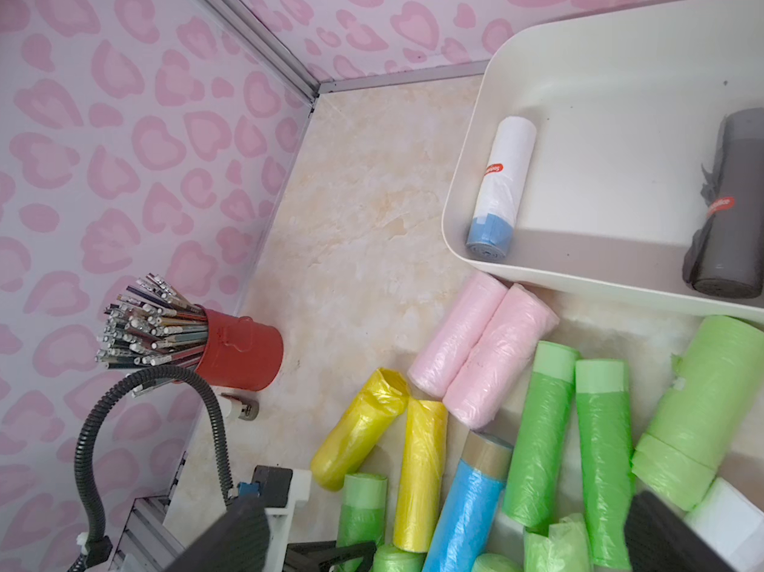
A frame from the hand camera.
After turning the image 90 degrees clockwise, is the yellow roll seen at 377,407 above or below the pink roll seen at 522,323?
above
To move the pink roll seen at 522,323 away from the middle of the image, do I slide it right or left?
right
